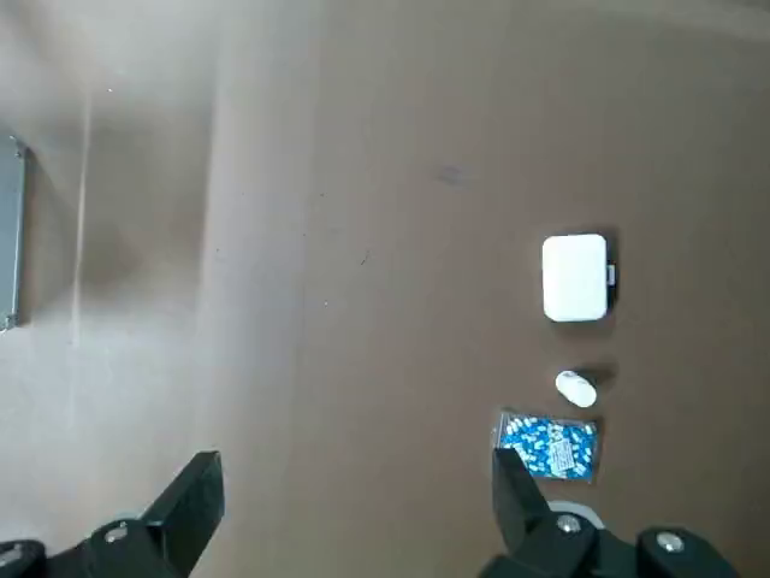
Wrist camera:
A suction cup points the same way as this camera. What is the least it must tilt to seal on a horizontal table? 6°
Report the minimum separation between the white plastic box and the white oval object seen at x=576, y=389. 0.071 meters
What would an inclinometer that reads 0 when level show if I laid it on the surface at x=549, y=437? 7°
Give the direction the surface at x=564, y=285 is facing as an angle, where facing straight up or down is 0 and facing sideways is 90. 16°
